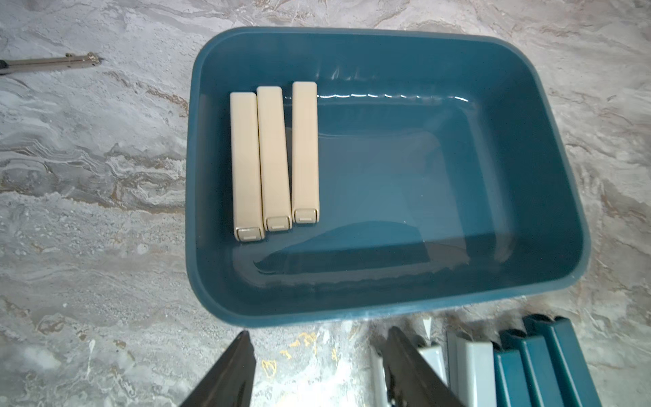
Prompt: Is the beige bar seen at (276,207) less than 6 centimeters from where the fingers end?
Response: no

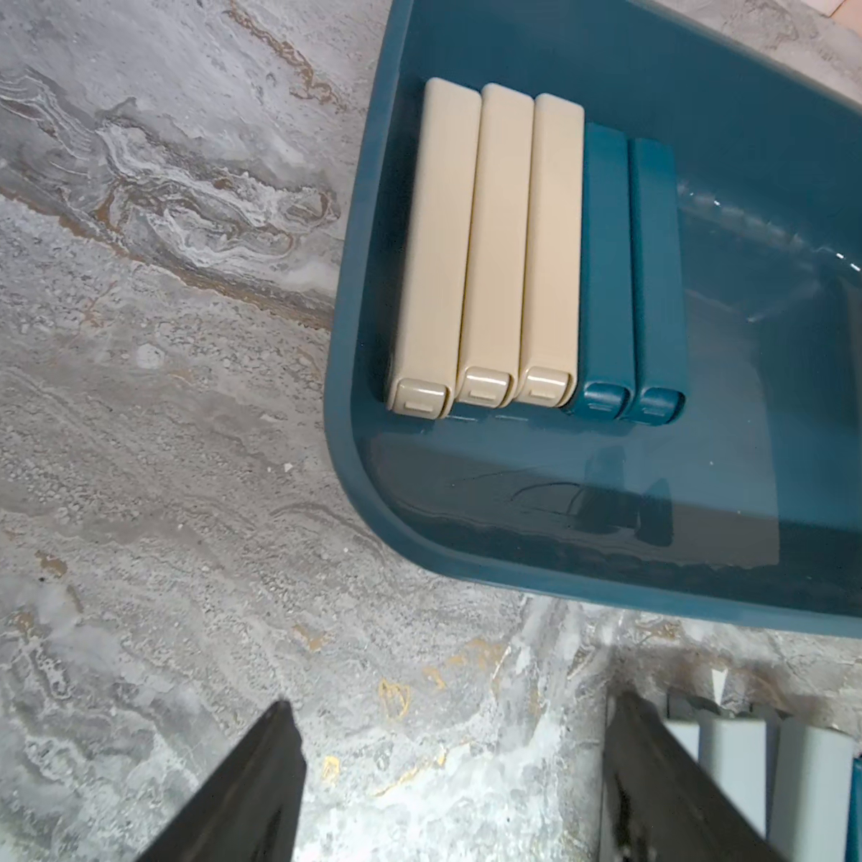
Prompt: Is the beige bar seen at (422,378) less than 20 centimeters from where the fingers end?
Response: yes

